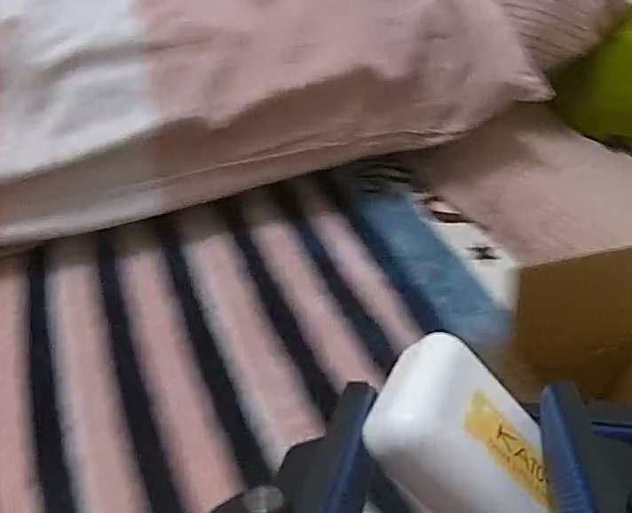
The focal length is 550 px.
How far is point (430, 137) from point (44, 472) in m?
0.51

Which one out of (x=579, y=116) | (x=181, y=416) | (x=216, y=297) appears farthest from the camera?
(x=579, y=116)

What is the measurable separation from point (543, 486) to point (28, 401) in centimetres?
36.9

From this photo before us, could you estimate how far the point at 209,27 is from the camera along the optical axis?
0.51m

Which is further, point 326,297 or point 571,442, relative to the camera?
point 326,297

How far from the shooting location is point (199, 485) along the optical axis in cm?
32.7

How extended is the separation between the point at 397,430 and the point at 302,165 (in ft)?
1.58

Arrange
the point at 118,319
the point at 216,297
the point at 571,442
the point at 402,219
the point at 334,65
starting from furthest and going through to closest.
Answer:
the point at 402,219 > the point at 334,65 > the point at 216,297 > the point at 118,319 > the point at 571,442

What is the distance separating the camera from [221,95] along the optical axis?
1.622 feet

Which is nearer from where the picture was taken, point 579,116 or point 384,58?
point 384,58

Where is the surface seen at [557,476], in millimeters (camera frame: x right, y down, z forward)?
(43, 41, 88)

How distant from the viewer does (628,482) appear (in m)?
0.07

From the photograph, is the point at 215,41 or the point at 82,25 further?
the point at 215,41

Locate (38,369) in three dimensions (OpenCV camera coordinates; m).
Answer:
(-0.219, 0.084, 0.376)

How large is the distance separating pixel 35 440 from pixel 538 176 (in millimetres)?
568

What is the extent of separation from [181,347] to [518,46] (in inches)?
18.11

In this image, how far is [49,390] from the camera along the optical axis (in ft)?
1.19

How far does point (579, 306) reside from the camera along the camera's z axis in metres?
0.30

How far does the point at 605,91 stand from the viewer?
643 millimetres

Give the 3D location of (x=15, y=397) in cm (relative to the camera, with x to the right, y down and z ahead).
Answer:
(-22.9, 9.9, 35.1)

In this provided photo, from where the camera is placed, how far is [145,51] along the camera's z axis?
0.47 m

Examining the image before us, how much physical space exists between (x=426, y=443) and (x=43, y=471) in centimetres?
31.9

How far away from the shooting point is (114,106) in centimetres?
45.8
